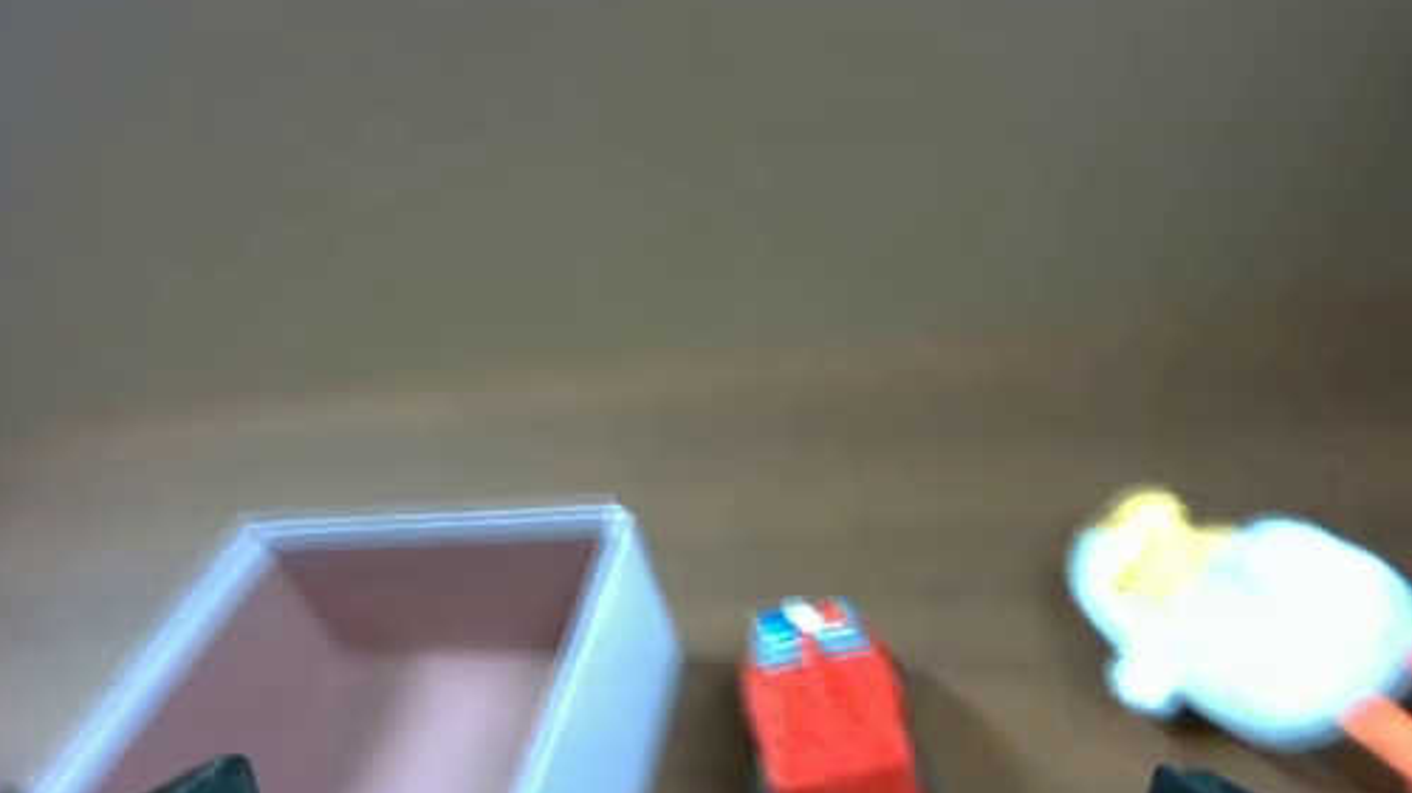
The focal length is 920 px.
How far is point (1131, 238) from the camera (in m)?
0.538
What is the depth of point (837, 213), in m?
0.557
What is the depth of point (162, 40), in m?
0.549
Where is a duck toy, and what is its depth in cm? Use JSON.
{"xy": [1263, 625], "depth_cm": 30.1}
